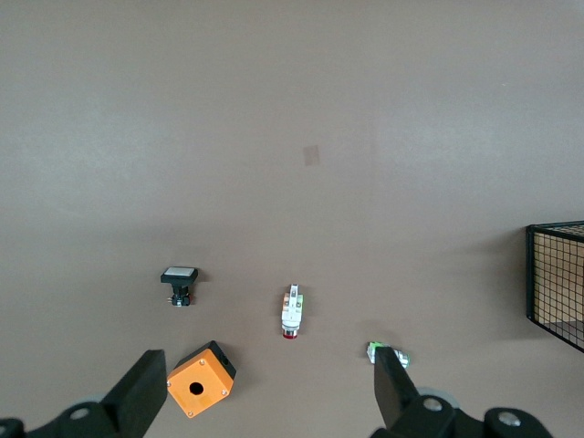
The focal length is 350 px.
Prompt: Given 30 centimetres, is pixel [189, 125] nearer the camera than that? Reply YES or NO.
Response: NO

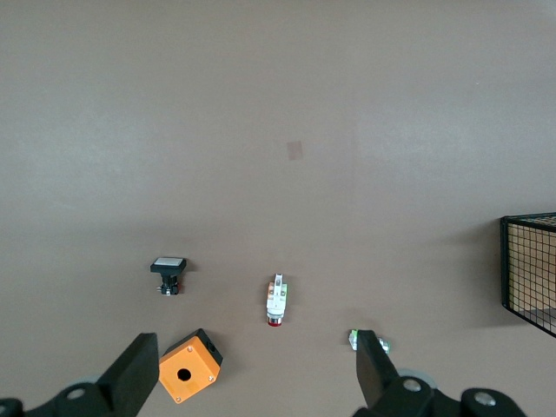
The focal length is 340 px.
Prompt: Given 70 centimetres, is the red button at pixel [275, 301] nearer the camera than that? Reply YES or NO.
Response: YES

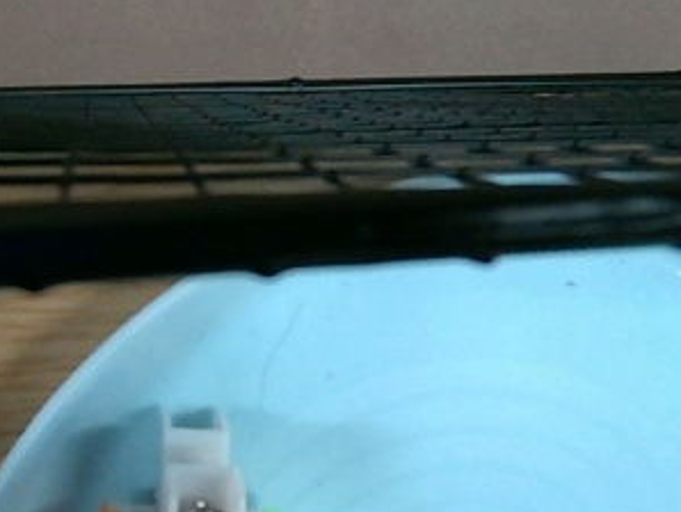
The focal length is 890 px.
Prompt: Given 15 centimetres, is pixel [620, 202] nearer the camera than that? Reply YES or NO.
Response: YES

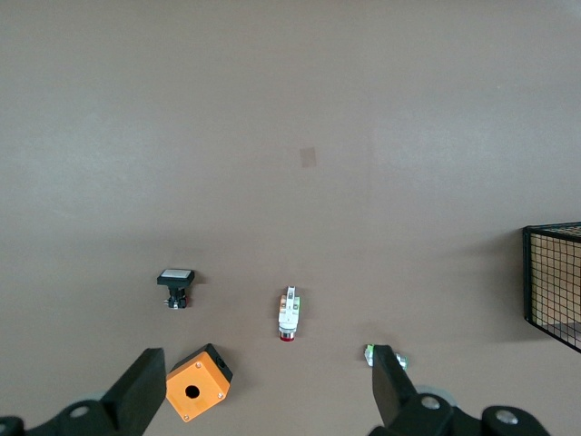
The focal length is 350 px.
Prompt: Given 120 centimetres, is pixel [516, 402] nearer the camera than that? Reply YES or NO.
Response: YES

